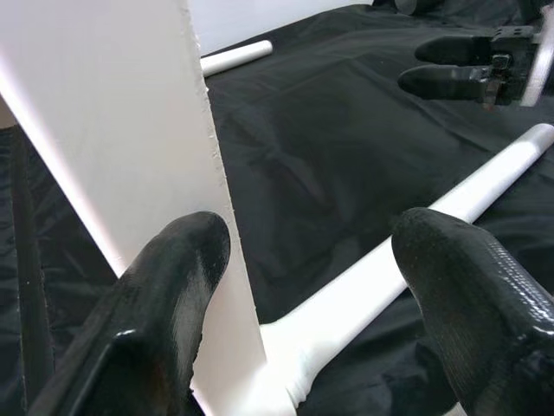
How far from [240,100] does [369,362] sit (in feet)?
1.28

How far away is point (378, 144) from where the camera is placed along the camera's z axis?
368 millimetres

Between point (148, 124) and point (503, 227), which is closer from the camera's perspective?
point (148, 124)

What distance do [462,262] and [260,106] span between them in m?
0.43

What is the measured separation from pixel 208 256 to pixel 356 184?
26.0 centimetres

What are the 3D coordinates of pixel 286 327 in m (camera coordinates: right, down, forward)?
(0.002, 0.072, 0.210)

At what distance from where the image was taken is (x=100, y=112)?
8.0 cm

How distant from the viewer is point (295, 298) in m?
0.24

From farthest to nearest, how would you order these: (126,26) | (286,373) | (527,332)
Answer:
(286,373)
(126,26)
(527,332)

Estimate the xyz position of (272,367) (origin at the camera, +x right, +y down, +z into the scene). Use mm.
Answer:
(-5, 86, 187)

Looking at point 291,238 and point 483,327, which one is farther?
point 291,238

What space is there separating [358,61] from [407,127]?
0.21m

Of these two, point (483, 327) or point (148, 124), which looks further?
point (148, 124)

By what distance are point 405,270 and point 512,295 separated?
1.46 inches

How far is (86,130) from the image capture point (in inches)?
3.10

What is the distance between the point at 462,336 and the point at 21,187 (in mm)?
507

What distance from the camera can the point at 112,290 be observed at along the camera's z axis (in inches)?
2.51

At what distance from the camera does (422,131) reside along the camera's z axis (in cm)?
37.4

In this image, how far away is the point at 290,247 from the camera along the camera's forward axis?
0.911 ft

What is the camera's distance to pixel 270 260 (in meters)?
0.27

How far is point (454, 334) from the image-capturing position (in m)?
0.07

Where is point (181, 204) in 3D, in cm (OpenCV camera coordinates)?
(-2.9, 0.0, 10.0)

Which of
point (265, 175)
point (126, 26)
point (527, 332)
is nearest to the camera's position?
point (527, 332)
